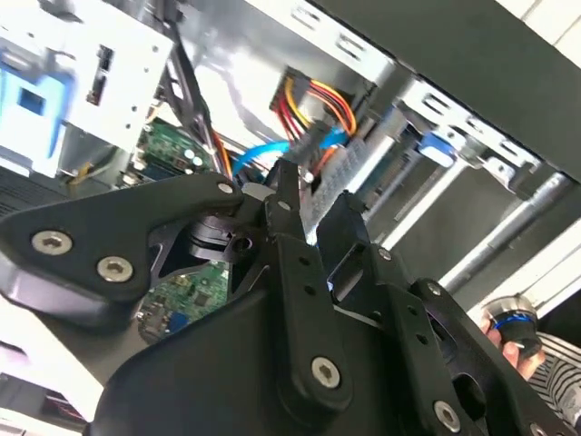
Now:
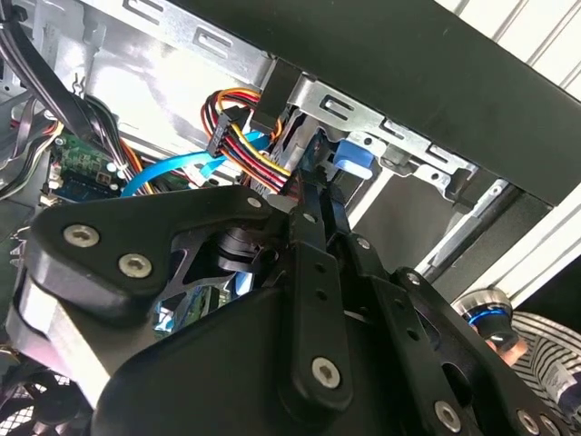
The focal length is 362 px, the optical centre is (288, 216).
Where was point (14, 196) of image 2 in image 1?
[97, 176]
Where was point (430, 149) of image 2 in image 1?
[504, 143]
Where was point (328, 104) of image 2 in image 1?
[428, 100]
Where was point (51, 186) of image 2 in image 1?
[136, 167]
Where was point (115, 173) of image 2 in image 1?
[192, 159]
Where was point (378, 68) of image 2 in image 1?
[474, 74]
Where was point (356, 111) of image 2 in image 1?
[450, 108]
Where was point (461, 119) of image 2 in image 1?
[534, 119]
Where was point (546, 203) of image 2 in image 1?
out of view
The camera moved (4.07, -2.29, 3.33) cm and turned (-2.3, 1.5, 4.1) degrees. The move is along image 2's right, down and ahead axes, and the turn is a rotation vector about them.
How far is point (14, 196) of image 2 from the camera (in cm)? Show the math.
In image 1: (97, 176)
Lens distortion: small
Corrected for the turn = (97, 176) rotated by (2.3, -1.5, -4.1) degrees = (81, 175)
Disparity in x = 81 − 14 = 67 px
Pixels from centre = 81 − 288 = -207 px
Depth = (focal length × move right − pixels from centre × move ahead) ÷ disparity = (362 × 4.07 − (-207) × 3.33) ÷ 67 = (1473.34 − (-689.31)) ÷ 67 = 2162.65 ÷ 67 = 32.3 cm
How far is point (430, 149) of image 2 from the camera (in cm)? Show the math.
In image 1: (504, 143)
Lens distortion: small
Corrected for the turn = (504, 143) rotated by (2.3, -1.5, -4.1) degrees = (487, 114)
Disparity in x = 487 − 430 = 57 px
Pixels from centre = 487 − 288 = 199 px
Depth = (focal length × move right − pixels from centre × move ahead) ÷ disparity = (362 × 4.07 − 199 × 3.33) ÷ 57 = (1473.34 − 662.67) ÷ 57 = 810.67 ÷ 57 = 14.2 cm
